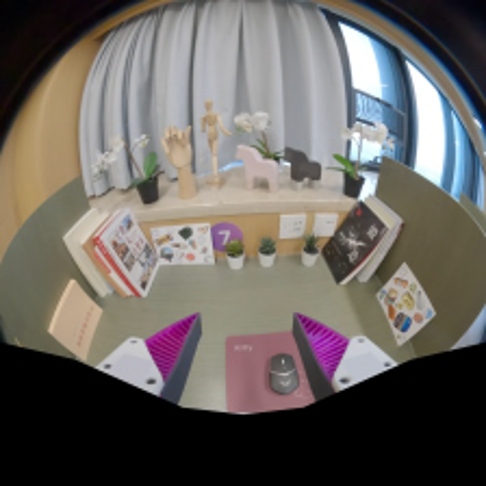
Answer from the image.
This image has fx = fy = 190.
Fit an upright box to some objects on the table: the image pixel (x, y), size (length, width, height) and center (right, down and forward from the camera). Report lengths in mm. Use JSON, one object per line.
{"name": "small potted plant", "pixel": [267, 248], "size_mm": [50, 34, 92], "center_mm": [78, 38, 624]}
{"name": "small potted plant", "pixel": [235, 252], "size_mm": [54, 37, 92], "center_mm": [-25, 44, 624]}

